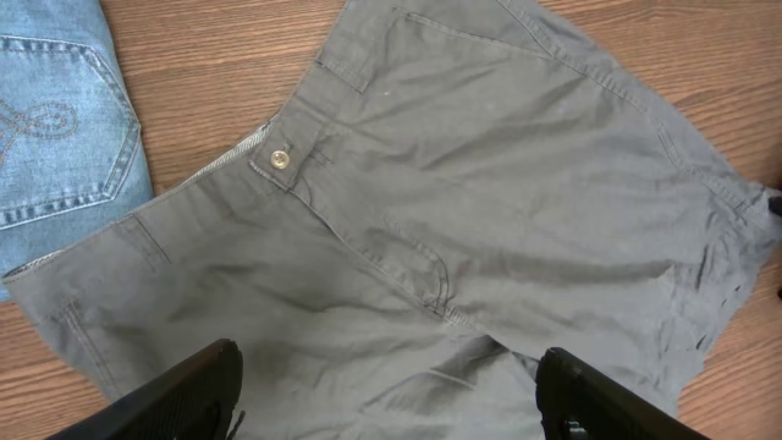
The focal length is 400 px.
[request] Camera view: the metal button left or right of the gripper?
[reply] Left.
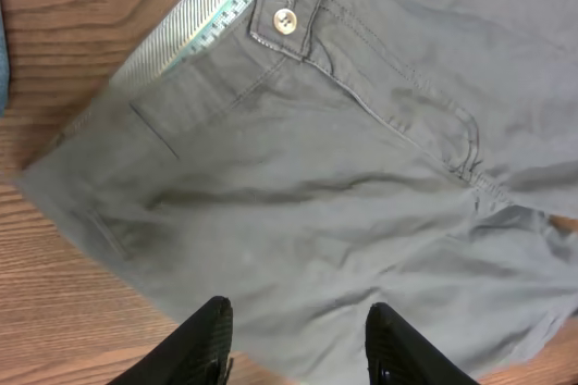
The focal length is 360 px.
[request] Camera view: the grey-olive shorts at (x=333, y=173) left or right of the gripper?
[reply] Right.
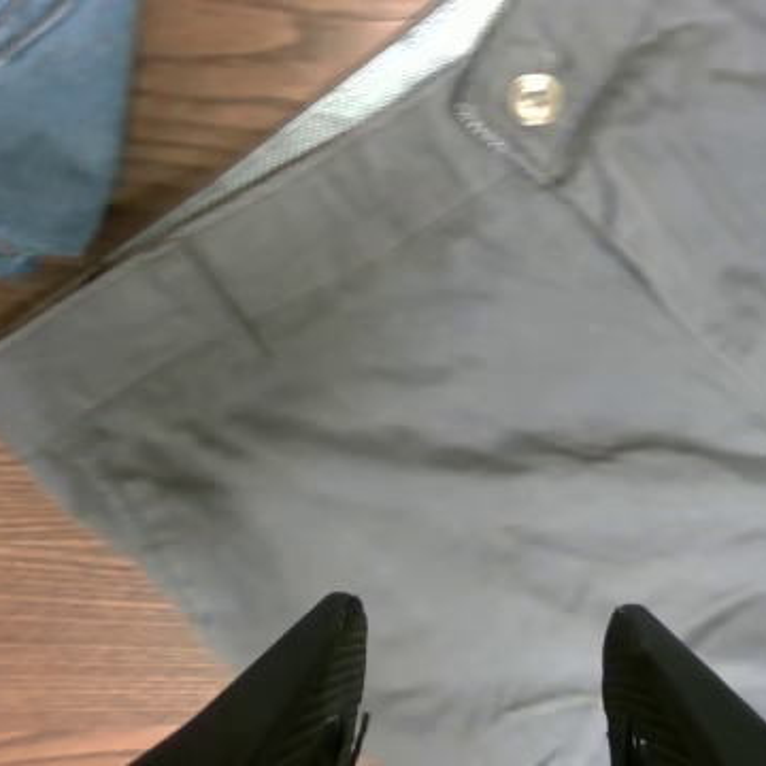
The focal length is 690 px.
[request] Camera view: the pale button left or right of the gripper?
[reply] Right.
